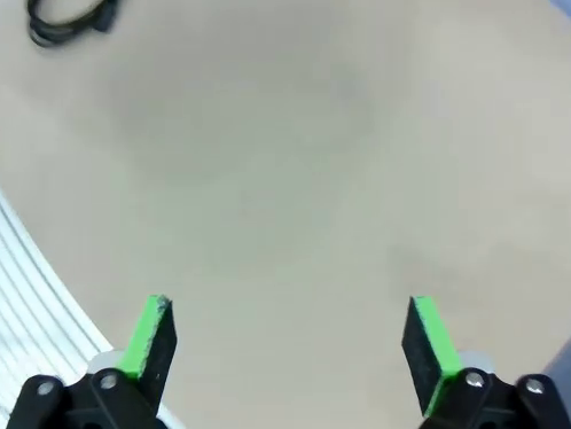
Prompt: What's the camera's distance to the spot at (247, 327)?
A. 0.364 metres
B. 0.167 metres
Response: A.

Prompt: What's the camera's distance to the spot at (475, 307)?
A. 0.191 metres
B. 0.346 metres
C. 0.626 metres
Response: B.

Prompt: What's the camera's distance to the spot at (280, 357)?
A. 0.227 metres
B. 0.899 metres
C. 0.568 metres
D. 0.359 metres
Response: D.

